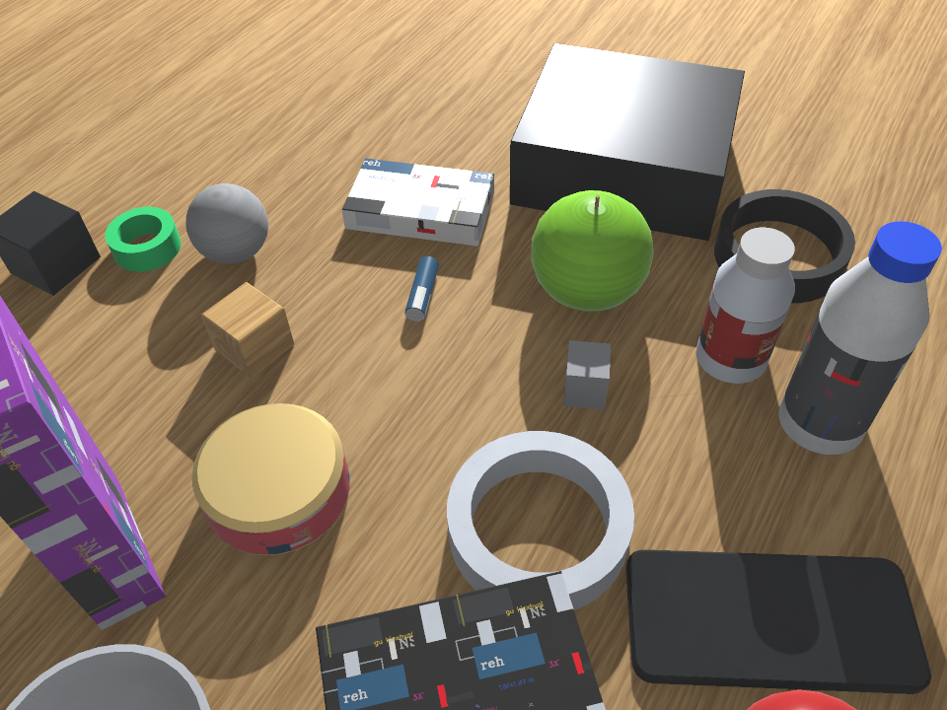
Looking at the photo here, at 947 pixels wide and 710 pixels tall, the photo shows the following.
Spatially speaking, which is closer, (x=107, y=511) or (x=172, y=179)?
(x=107, y=511)

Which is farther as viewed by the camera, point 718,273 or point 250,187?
point 250,187

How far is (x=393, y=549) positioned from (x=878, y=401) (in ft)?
0.931

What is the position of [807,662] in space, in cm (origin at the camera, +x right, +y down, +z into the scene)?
(16.8, 15.4, 44.2)

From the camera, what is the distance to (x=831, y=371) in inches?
18.84

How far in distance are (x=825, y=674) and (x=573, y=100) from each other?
0.426 metres

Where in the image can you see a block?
(587, 375)

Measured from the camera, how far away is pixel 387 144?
727mm

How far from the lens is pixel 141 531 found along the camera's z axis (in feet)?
1.660

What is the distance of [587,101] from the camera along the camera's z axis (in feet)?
2.158

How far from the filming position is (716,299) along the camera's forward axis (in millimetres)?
528

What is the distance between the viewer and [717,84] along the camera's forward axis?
668mm

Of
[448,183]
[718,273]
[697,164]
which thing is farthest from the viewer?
[448,183]

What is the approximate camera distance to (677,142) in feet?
2.048

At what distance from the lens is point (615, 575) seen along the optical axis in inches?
18.61

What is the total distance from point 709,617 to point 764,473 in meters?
0.104

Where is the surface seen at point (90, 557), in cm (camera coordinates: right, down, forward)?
(-18.4, 9.7, 42.2)

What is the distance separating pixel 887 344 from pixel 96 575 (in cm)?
41.3
